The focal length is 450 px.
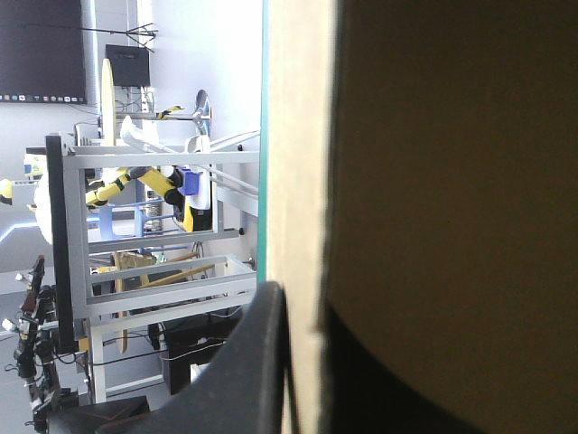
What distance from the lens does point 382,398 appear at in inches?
2.60

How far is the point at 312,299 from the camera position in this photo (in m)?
0.09

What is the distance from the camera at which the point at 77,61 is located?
13.447 ft

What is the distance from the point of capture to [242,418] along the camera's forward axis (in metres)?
0.06

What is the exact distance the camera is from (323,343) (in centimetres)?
8.3

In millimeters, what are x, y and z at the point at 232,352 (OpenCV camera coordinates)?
(-10, 29, 82)

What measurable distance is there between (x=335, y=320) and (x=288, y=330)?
1.7cm

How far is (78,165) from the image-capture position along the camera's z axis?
48.14 inches

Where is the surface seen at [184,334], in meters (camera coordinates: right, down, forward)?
(-0.568, 0.788, 2.535)

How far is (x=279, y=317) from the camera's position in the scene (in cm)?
9.6

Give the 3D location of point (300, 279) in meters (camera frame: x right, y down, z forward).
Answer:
(0.003, 0.019, 0.100)

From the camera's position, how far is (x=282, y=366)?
0.289 ft

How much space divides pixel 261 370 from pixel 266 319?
0.02 metres

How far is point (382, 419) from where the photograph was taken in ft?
0.20
